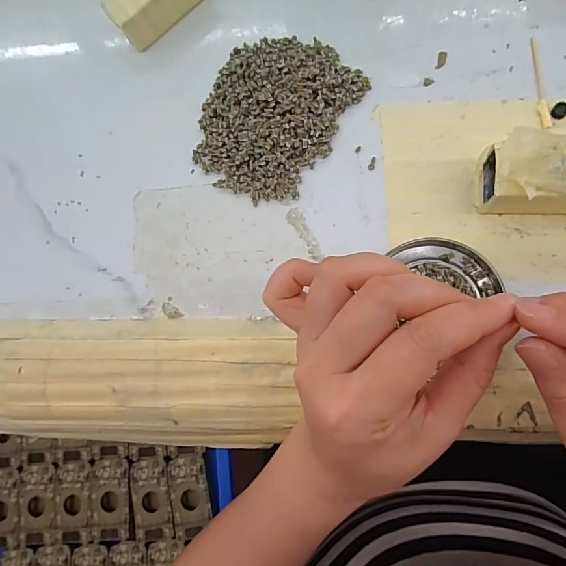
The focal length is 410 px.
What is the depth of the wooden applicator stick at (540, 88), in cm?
24.7
